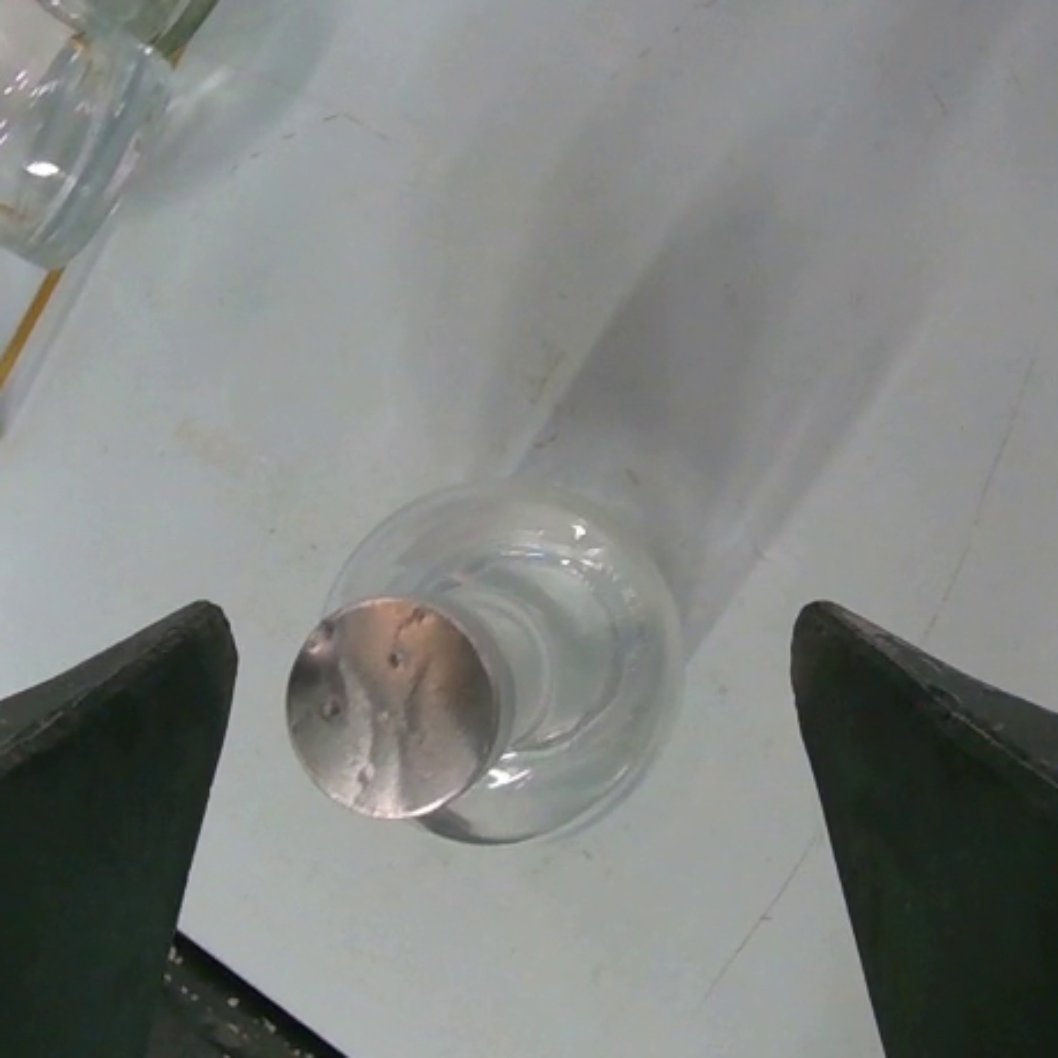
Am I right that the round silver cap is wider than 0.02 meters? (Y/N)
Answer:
Y
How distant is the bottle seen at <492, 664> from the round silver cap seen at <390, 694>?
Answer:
0.016 meters
